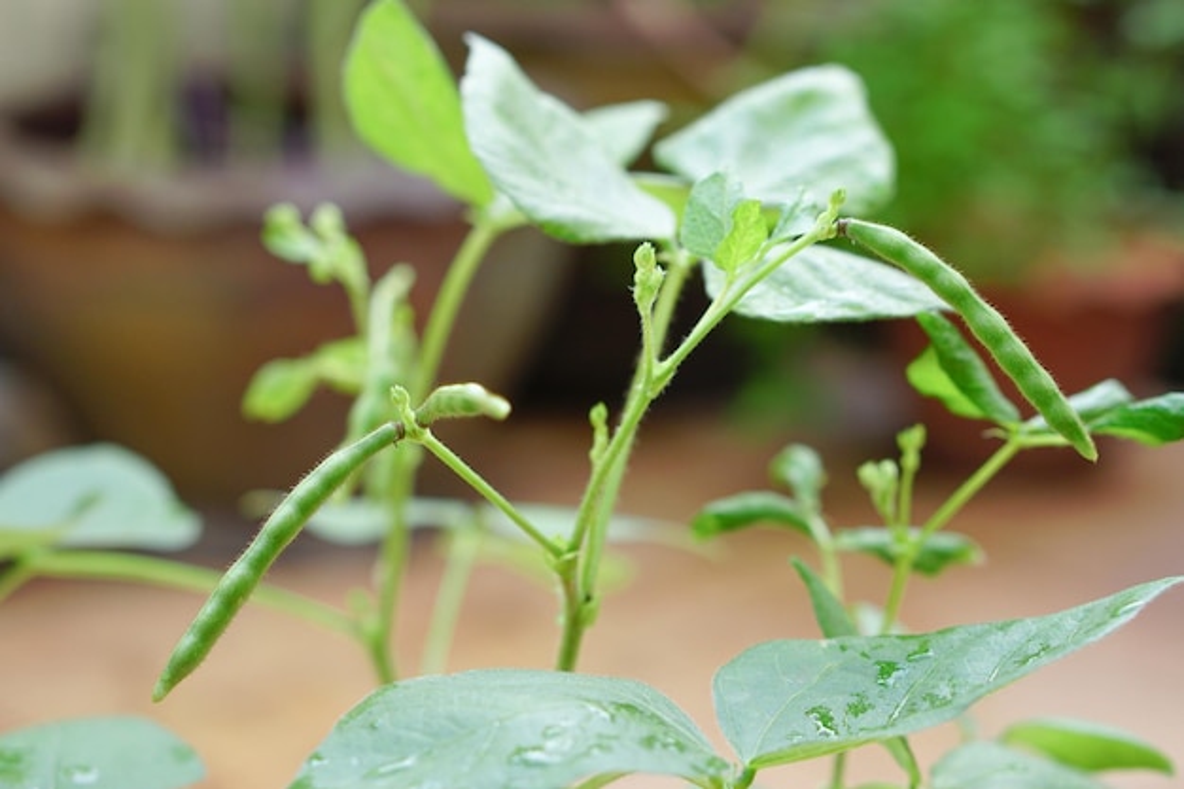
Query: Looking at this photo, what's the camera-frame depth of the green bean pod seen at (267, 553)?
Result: The depth is 384 mm.
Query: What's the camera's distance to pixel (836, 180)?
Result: 521 mm from the camera.
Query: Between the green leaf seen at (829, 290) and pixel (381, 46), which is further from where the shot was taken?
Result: Pixel (381, 46), it's more distant.
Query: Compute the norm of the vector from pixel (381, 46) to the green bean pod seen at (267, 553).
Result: Approximately 173 mm.
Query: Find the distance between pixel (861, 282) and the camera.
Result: Depth: 428 mm.
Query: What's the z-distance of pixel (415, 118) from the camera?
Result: Around 531 mm.
